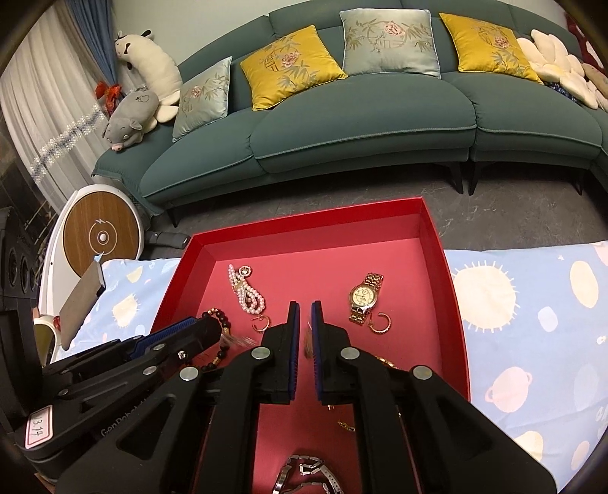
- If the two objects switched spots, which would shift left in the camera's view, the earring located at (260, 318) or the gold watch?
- the gold watch
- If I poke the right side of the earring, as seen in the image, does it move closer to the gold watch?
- no
